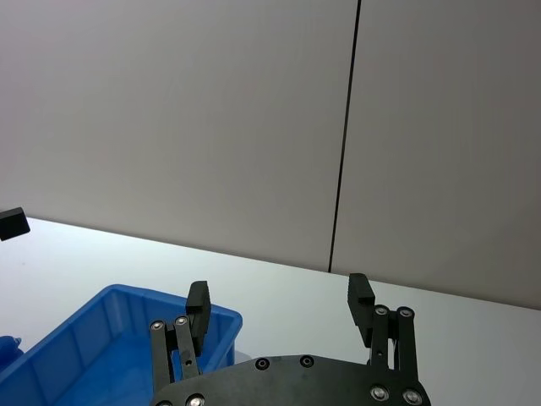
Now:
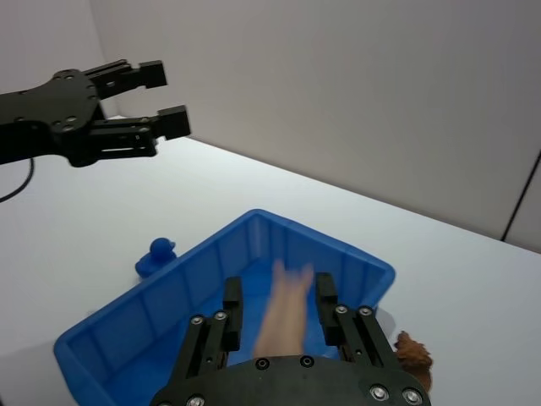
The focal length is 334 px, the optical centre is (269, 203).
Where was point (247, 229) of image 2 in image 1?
[104, 307]
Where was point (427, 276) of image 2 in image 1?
[274, 313]
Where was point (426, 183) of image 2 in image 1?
[265, 235]
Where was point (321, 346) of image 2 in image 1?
hidden
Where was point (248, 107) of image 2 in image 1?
[96, 183]
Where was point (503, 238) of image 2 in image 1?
[329, 270]
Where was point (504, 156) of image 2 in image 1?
[313, 208]
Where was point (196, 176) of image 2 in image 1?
[42, 259]
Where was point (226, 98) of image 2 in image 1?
[72, 175]
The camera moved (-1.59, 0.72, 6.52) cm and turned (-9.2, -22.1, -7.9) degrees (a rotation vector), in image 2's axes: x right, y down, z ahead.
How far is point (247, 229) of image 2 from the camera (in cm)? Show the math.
Same point in image 1: (104, 307)
Lens distortion: small
Corrected for the turn = (104, 307) rotated by (9.2, 22.1, 7.9) degrees = (240, 230)
Shift in x = 240 - 247 = -7 px, too small to triangulate
Estimated depth ≈ 39.3 cm
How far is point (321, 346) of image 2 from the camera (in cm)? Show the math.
Same point in image 1: hidden, so can't triangulate
Estimated depth ≈ 32.2 cm
